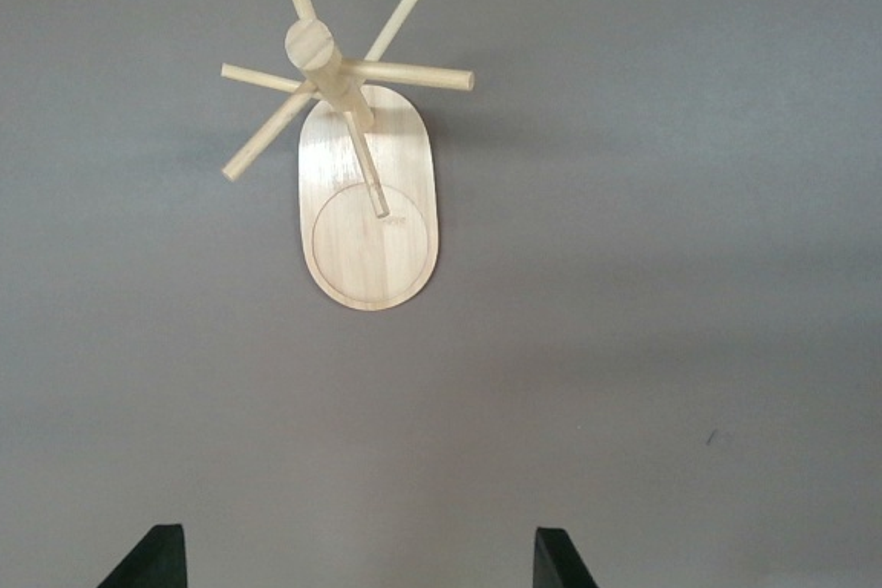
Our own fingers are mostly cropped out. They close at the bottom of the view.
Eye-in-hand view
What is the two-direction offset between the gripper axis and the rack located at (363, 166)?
left by 1.4 centimeters and up by 16.3 centimeters
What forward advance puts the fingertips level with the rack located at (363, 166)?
about 27.8 centimeters
